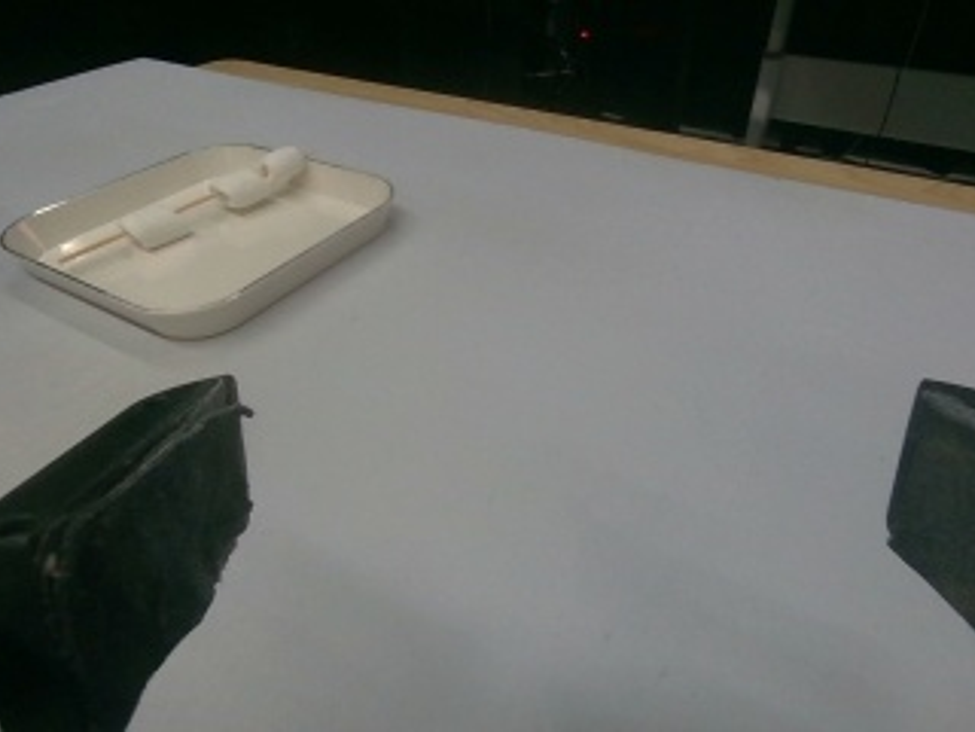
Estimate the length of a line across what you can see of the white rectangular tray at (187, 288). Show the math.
Physical size ≈ 15.5 cm
Opposite edges: (74, 293), (368, 177)
Size in the image = √((368 - 74)² + (293 - 177)²) = 316 px
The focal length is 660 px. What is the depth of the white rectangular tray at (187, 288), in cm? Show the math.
Depth = focal length × physical size / size in the image = 660 × 15.5 / 316 = 32.4 cm
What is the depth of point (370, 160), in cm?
42.6
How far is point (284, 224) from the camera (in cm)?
35.3
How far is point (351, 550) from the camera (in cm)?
19.7
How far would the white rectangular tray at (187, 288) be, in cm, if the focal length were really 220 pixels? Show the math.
Depth = focal length × physical size / size in the image = 220 × 15.5 / 316 = 10.8 cm
